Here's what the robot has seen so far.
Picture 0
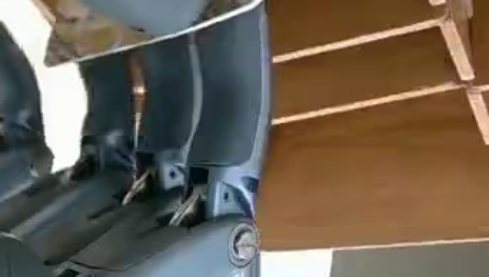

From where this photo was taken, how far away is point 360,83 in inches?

7.1

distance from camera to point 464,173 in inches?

8.2

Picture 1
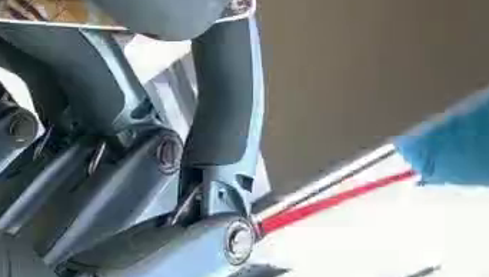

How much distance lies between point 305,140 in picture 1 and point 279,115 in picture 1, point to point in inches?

0.9

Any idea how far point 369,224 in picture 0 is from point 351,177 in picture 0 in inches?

0.7

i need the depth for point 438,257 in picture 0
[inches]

12.8

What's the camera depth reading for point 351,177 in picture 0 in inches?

8.9

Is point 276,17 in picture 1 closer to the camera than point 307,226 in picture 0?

No

